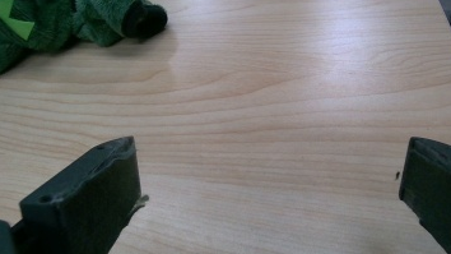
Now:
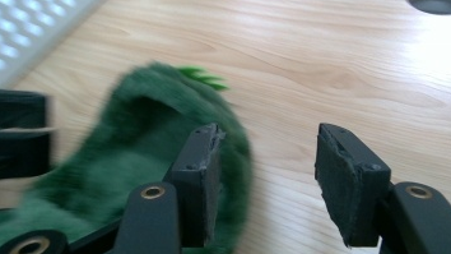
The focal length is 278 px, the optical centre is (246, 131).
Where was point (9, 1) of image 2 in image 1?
out of view
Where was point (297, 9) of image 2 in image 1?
out of view
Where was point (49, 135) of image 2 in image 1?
moved
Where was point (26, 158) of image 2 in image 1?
moved
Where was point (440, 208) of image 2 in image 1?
on the gripper
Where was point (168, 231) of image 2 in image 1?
on the gripper
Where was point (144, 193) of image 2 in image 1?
on the gripper
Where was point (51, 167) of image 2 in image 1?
moved
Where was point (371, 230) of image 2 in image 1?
on the gripper
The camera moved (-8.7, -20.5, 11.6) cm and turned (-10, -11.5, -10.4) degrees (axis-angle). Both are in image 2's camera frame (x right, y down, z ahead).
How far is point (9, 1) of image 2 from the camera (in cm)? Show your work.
Match in image 1: out of view, so can't triangulate
Depth by eye ~ 23.5 cm
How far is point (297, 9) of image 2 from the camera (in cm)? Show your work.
Match in image 1: out of view, so can't triangulate
Depth by eye ~ 23.5 cm
